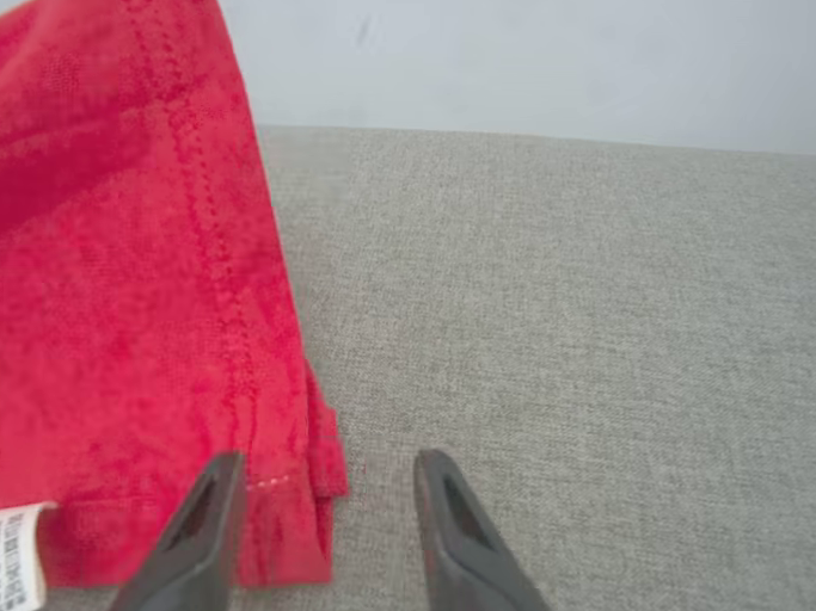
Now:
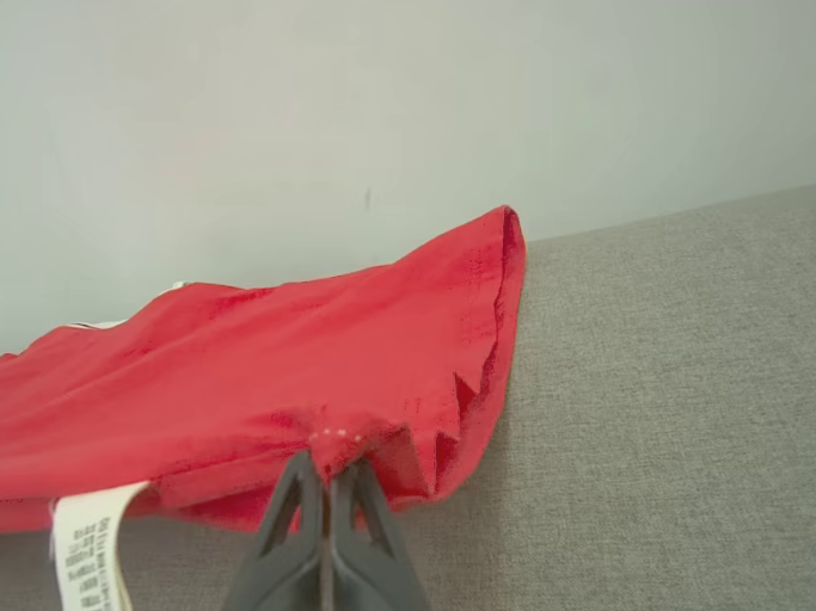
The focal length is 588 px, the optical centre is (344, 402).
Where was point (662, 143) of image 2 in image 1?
[726, 64]
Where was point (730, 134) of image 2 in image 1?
[801, 76]
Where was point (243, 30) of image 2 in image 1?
out of view
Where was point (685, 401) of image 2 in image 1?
[791, 402]
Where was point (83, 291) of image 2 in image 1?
out of view
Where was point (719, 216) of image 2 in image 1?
[807, 167]
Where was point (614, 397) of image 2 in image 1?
[700, 375]
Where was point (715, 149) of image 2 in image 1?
[777, 90]
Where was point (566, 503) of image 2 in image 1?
[636, 519]
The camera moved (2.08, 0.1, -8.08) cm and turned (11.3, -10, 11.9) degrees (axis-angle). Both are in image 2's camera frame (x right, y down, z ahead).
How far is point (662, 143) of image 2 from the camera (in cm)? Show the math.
In image 1: (726, 64)
Lens distortion: too large to triangulate
Depth ~ 43.6 cm
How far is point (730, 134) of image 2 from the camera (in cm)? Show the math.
In image 1: (801, 76)
Lens distortion: too large to triangulate
Depth ~ 42.2 cm
